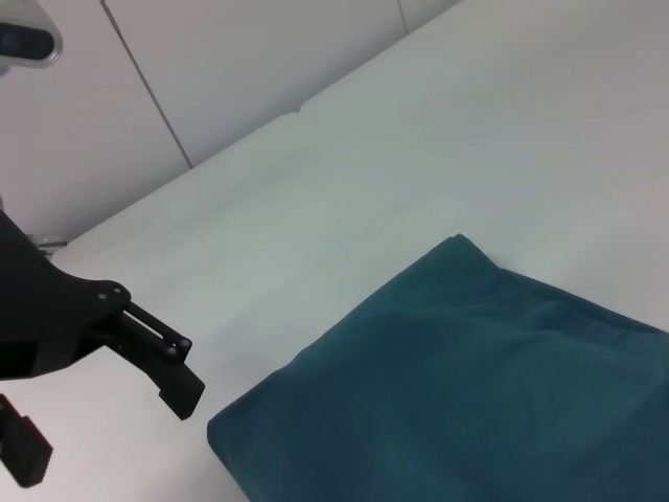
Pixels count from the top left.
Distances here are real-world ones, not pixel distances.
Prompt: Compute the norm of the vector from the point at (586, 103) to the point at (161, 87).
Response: approx. 48.1 centimetres

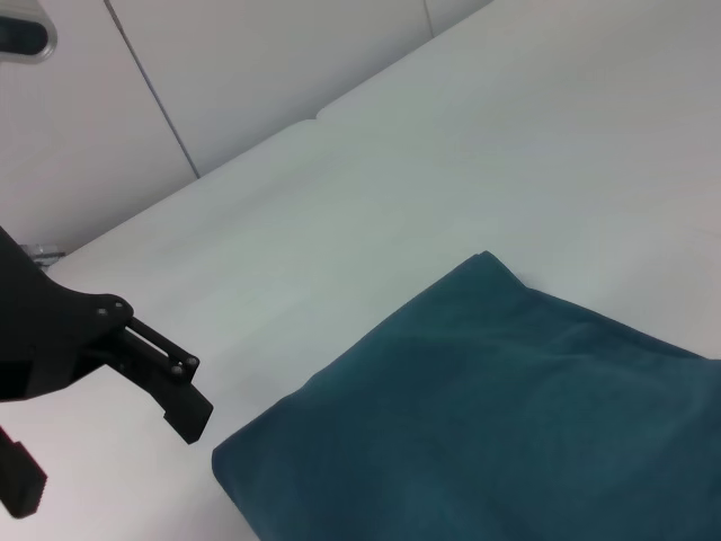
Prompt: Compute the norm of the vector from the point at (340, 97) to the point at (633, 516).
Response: approx. 66.1 centimetres

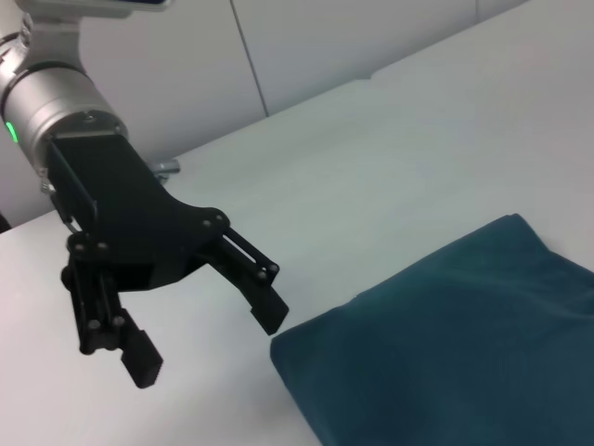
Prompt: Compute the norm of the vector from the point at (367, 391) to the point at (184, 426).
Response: approx. 13.2 centimetres

